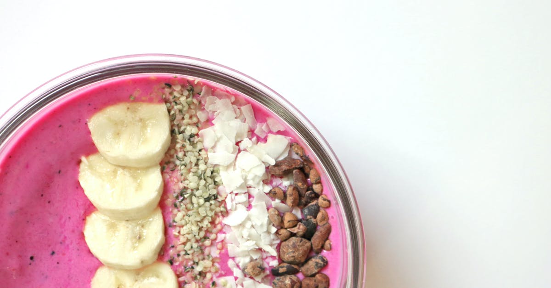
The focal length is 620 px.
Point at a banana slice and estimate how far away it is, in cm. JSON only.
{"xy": [120, 187], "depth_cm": 23.0}
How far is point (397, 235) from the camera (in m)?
0.250
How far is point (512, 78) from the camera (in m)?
0.263
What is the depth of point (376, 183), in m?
0.252
